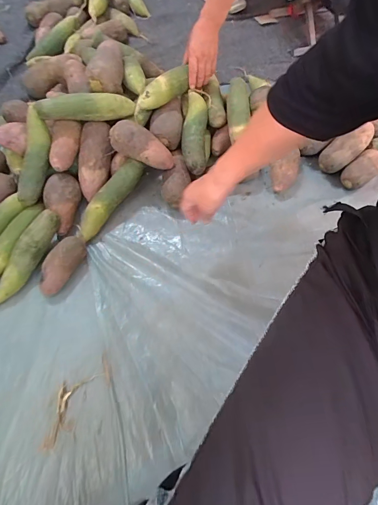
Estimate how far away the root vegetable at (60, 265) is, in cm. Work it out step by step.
Edges: (81, 237), (41, 291)
True span: about 13.9 cm
Apparent span = sqrt((81 - 41)^2 + (291 - 237)^2) = 67 px
Focal length: about 320 px
Depth = focal length * true span / apparent span = 320 * 13.9 / 67 = 66.4 cm
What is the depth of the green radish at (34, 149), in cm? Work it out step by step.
Edges: (35, 104), (22, 204)
True span: about 22.0 cm
Apparent span = sqrt((35 - 22)^2 + (204 - 104)^2) = 101 px
Depth = focal length * true span / apparent span = 320 * 22.0 / 101 = 69.7 cm
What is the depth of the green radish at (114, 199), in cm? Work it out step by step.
Edges: (138, 161), (80, 235)
True span: about 21.1 cm
Apparent span = sqrt((138 - 80)^2 + (235 - 161)^2) = 94 px
Depth = focal length * true span / apparent span = 320 * 21.1 / 94 = 71.8 cm
